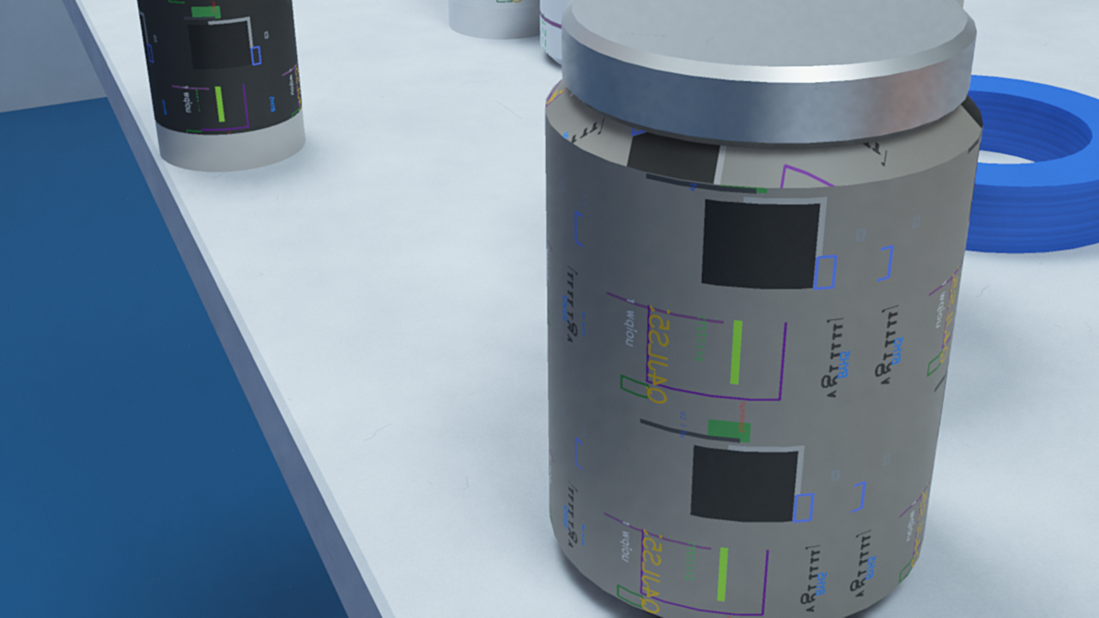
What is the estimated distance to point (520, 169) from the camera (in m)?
0.529

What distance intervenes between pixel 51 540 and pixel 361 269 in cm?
154.2

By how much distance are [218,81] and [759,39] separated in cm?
30.9

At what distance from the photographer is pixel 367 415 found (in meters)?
0.374

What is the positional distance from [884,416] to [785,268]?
4.3 centimetres

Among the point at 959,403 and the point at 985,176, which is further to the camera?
the point at 985,176

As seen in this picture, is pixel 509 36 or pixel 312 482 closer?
pixel 312 482

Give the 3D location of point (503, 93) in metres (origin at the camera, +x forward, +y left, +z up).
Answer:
(0.607, 0.020, 0.094)

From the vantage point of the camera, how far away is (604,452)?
0.283m

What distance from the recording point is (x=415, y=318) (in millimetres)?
423

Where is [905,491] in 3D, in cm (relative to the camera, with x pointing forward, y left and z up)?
(28.6, -7.3, -3.8)

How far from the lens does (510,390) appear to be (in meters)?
0.385

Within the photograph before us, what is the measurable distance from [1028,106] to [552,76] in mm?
209

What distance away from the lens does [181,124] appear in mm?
524

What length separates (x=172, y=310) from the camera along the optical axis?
2416 millimetres

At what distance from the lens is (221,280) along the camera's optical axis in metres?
0.449

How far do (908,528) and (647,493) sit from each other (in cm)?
5.9

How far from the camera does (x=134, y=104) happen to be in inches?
23.61

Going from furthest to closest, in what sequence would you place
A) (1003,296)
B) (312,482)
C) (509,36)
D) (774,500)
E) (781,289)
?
1. (509,36)
2. (1003,296)
3. (312,482)
4. (774,500)
5. (781,289)

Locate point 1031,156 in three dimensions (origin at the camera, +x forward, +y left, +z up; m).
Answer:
(0.531, -0.185, 0.058)

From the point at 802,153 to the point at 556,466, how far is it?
0.098 metres

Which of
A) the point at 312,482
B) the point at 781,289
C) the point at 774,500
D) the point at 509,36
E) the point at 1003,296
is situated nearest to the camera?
the point at 781,289
